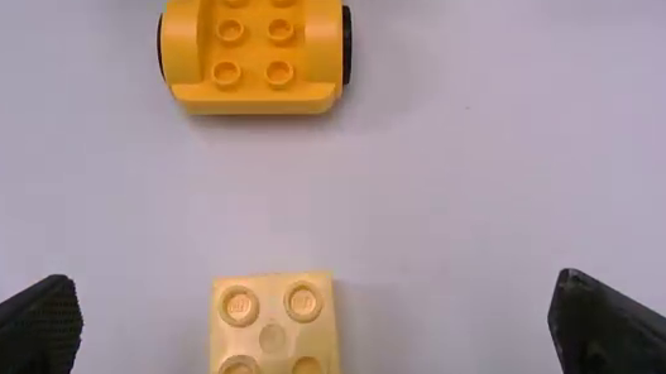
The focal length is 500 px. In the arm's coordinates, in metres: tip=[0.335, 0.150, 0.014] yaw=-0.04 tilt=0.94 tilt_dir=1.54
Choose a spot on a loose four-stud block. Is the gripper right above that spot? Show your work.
Loose four-stud block: pixel (274, 349)
Where the gripper would land: (315, 319)
Error right in the picture ≈ -0.010 m
Error up in the picture ≈ -0.006 m
Picture right, in the arm's axes = (cos(yaw), sin(yaw)) = (cos(-0.04), sin(-0.04)) = (0.999, -0.040)
Picture up, in the arm's axes = (-sin(yaw), cos(yaw)) = (0.040, 0.999)
Move = error right × picture right + error up × picture up = -0.010 × (0.999, -0.040) + (-0.006) × (0.040, 0.999) = (-0.010, -0.006) m
New position = tip + move = (0.335, 0.150) + (-0.010, -0.006) = (0.325, 0.144) m
Length of the move = √((-0.010)² + (-0.006)²) = 0.012 m
Lined up (within 0.02 m)? 0.012 < 0.02, so yes
